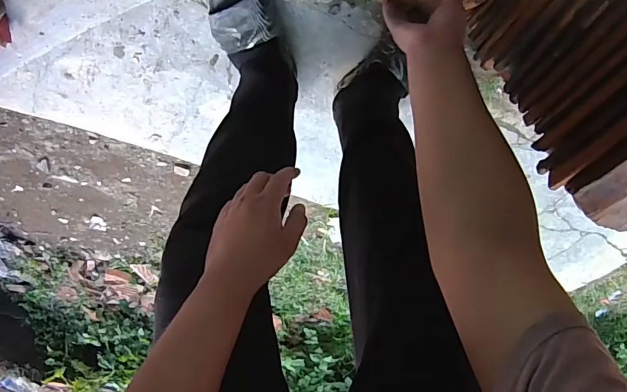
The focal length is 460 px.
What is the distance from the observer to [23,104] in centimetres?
93.9

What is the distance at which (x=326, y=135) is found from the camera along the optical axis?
103.5 centimetres

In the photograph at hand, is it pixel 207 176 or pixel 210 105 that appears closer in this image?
pixel 207 176

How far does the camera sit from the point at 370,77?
0.826 m

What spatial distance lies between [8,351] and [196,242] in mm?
1785

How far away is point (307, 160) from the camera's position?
1111mm

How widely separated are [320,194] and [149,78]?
52.3cm

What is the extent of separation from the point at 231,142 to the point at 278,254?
248mm

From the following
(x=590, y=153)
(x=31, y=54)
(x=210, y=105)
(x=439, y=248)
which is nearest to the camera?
(x=439, y=248)

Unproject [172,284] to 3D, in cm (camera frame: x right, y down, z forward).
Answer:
(-16.5, 10.1, 50.7)

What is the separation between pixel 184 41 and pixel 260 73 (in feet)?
0.690

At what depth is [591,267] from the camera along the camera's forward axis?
56.60 inches

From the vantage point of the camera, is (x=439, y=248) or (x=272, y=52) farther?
(x=272, y=52)

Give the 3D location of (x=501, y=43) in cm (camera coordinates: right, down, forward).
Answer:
(27.1, -22.4, 59.2)

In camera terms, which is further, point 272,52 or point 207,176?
point 272,52

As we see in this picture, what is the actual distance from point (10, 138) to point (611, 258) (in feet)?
6.492

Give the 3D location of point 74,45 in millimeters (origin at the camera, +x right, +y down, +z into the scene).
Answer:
(-487, -331, 822)

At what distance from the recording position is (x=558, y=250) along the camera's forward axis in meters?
1.377

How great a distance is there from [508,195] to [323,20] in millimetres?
572

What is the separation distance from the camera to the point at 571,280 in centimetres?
151.6

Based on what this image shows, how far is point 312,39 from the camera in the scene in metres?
0.852

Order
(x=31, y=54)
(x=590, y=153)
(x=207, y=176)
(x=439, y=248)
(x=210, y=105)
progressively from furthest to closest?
(x=210, y=105) → (x=31, y=54) → (x=207, y=176) → (x=590, y=153) → (x=439, y=248)

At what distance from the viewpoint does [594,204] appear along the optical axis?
1.547 feet
